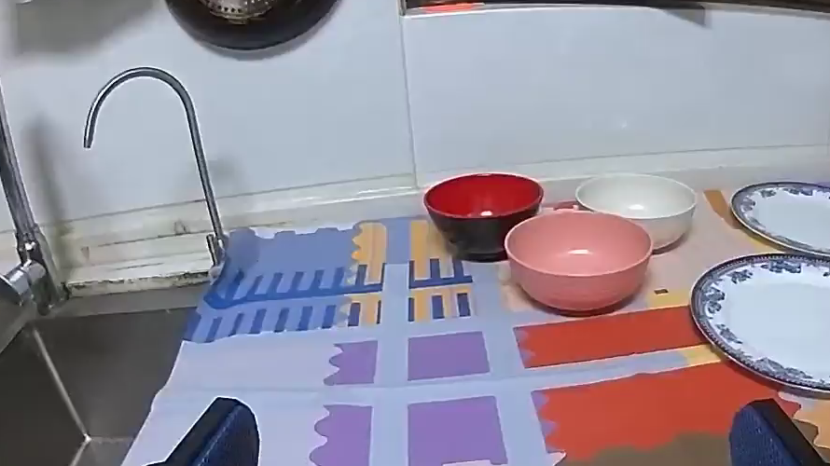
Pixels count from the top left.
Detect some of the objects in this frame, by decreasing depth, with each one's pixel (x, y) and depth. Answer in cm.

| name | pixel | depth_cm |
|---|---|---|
| white bowl | [663, 207] | 61.8 |
| red and black bowl | [475, 213] | 61.6 |
| pink bowl | [565, 260] | 53.0 |

